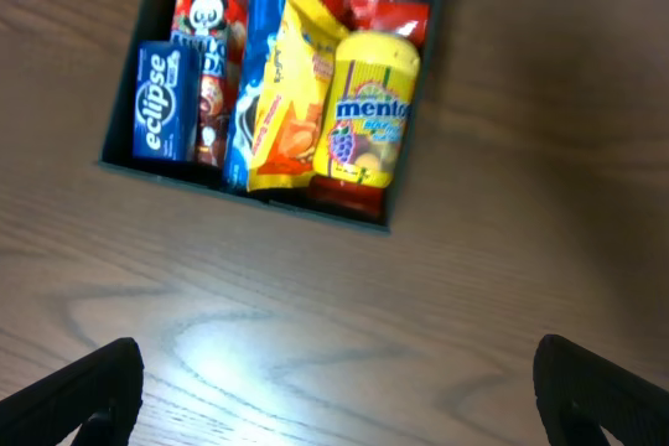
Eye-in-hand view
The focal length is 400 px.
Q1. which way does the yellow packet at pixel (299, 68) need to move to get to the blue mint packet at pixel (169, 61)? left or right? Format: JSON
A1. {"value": "left"}

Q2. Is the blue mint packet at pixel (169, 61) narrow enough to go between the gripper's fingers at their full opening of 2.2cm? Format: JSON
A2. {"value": false}

